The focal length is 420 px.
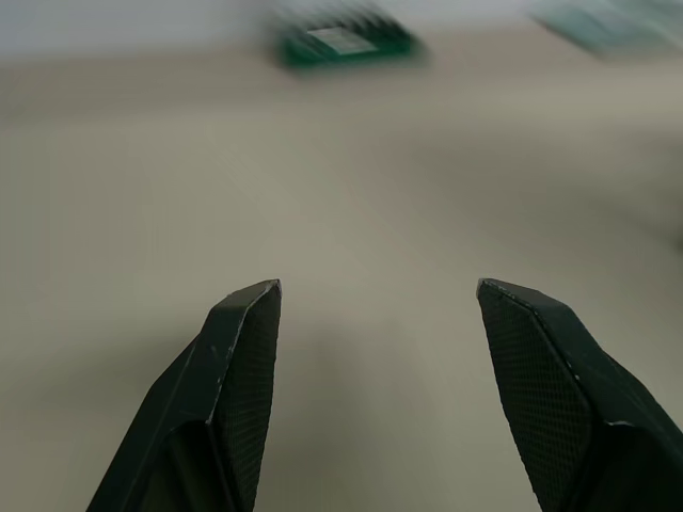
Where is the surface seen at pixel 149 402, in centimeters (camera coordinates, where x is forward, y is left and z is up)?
(6.2, 2.9, -2.2)

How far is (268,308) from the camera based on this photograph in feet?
0.287

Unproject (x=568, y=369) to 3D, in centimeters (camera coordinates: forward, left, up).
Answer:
(6.4, -3.4, -1.7)

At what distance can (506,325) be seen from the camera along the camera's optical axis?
8.6 cm

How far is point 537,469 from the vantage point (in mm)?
73

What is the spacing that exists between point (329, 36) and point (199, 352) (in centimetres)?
45.8

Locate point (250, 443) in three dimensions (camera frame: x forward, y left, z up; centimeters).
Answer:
(7.1, 1.6, -3.1)

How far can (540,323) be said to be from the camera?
0.072 metres

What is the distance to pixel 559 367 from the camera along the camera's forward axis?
0.214ft

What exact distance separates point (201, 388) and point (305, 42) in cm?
47.3

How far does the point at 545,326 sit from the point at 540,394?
0.012 m

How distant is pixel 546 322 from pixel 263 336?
52 millimetres

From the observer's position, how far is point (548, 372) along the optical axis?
6.9 cm

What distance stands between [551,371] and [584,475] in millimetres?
15

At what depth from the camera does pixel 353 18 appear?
45.9 centimetres

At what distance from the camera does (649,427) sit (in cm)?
5.7

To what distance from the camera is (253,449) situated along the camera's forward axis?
0.072m
